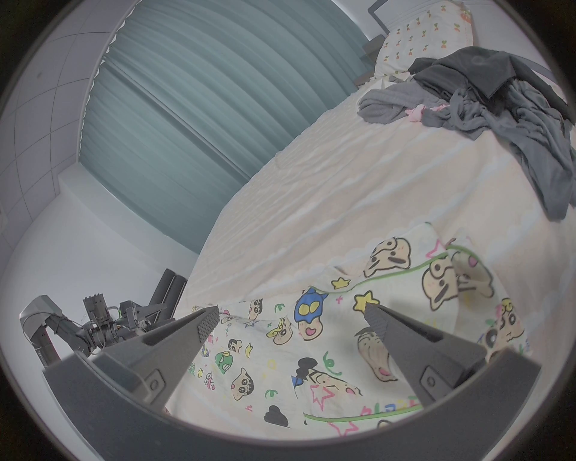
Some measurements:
pixel (x=256, y=274) distance from viewpoint (centimeters) = 33
distance camera to pixel (x=345, y=272) (centimeters) = 18
pixel (x=275, y=115) camera range (centimeters) = 112
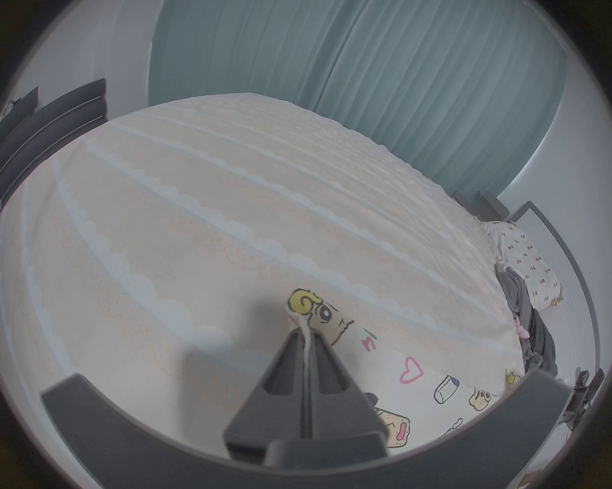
pixel (x=234, y=237) distance from viewpoint (centimeters) = 12
distance camera to pixel (x=420, y=282) (centimeters) = 17
pixel (x=221, y=301) camera range (centimeters) = 9
